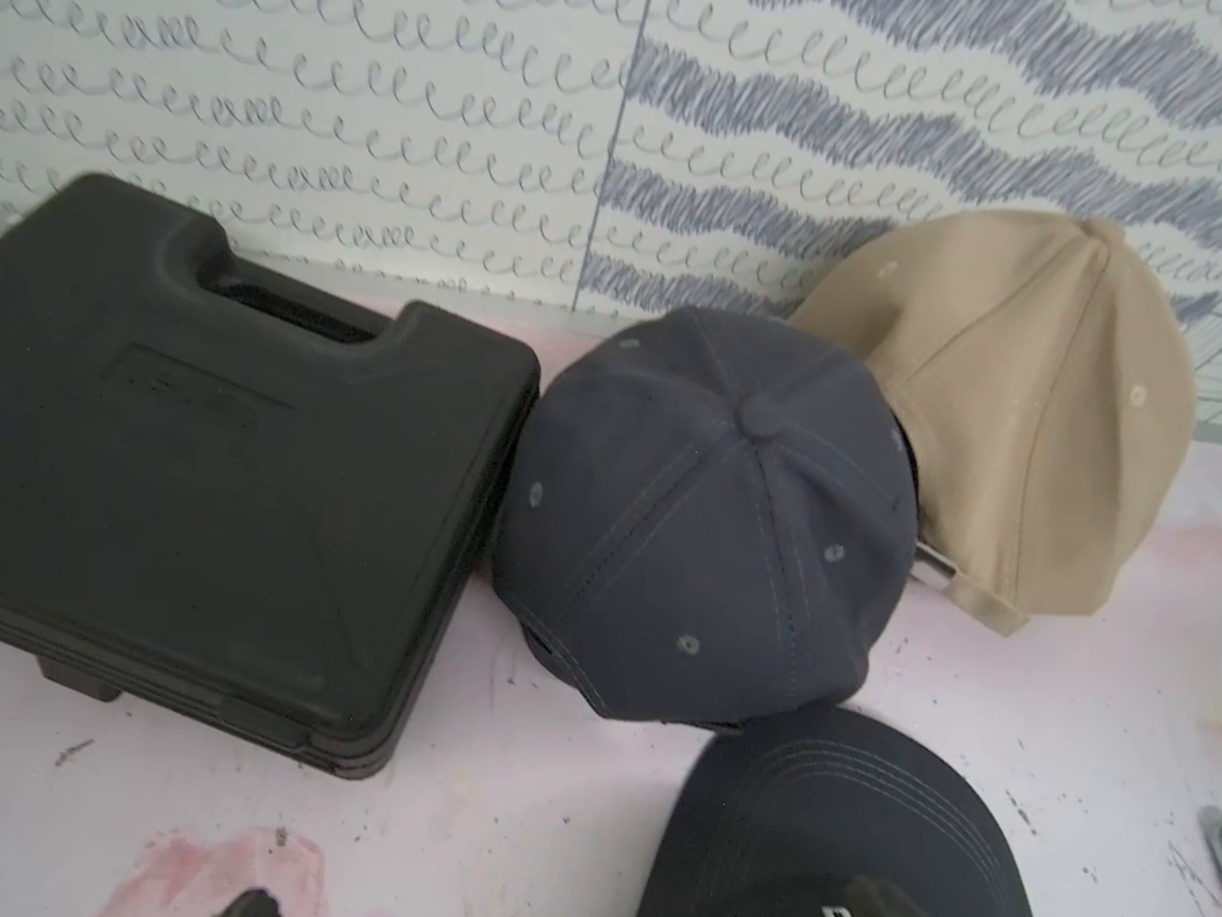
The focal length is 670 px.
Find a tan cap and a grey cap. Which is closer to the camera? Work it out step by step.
Tan cap: at (1040, 399), depth ≈ 28.8 cm
Grey cap: at (709, 522), depth ≈ 22.5 cm
Compare the depths: 22.5 < 28.8
Answer: grey cap
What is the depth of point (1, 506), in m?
0.224
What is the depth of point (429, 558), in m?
0.246
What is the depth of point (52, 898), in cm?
22.7
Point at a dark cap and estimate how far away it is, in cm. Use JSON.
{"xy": [795, 823], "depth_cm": 26.4}
